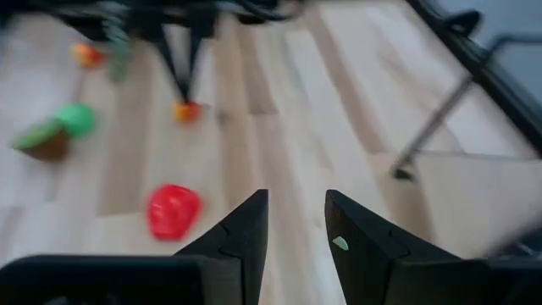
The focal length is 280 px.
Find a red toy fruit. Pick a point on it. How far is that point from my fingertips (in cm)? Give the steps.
Where the fingertips would meet: pixel (298, 200), depth ≈ 10.9 cm
Red toy fruit: pixel (174, 203), depth ≈ 26.8 cm
Ahead = object depth - fingertip depth = 26.8 - 10.9 = 15.9 cm
Right of the fingertips ≈ -10.5 cm
Down from the fingertips ≈ 3.0 cm
Distance = sqrt(ahead^2 + right^2 + down^2) = sqrt(15.9^2 + (-10.5)^2 + 3.0^2) = 19.3 cm
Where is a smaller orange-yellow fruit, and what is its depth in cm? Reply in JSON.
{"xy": [87, 55], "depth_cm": 39.7}
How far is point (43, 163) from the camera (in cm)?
31.5
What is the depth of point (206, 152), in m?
0.333
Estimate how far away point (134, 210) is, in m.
0.288
